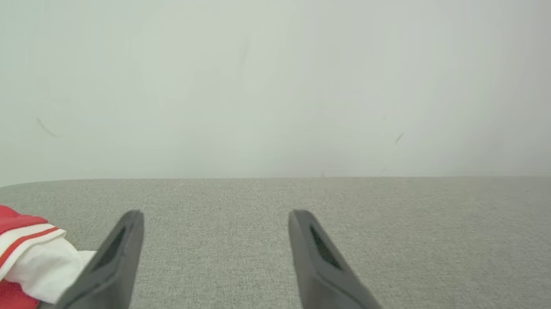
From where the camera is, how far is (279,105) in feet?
1.87

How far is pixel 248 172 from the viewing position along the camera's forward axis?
1.972 ft

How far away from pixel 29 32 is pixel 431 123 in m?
0.62

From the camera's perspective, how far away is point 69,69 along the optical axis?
48.9 cm

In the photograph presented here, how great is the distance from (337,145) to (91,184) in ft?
1.26

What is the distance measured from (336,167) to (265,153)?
4.93 inches

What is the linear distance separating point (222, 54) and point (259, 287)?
372 millimetres

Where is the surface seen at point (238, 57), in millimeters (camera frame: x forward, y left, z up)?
(534, 54, 138)

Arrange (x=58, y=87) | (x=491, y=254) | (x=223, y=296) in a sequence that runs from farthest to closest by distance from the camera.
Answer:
(x=58, y=87), (x=491, y=254), (x=223, y=296)

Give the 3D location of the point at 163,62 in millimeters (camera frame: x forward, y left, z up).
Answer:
(514, 160, 132)

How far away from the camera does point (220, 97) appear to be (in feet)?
1.80

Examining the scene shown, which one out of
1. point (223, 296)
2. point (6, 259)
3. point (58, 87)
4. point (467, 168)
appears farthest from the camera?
point (467, 168)

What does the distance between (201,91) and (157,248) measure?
12.35 inches

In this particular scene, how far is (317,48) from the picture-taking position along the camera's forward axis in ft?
1.81

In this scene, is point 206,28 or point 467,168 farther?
point 467,168

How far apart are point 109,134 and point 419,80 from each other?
1.570 ft

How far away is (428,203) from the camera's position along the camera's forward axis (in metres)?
0.39

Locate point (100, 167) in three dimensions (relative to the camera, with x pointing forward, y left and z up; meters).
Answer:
(0.547, 0.278, -0.020)

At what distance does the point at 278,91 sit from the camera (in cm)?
56.3

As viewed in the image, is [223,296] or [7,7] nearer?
[223,296]

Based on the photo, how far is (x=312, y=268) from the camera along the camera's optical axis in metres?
0.08

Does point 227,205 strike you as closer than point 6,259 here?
No

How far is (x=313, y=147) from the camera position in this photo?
60.9cm
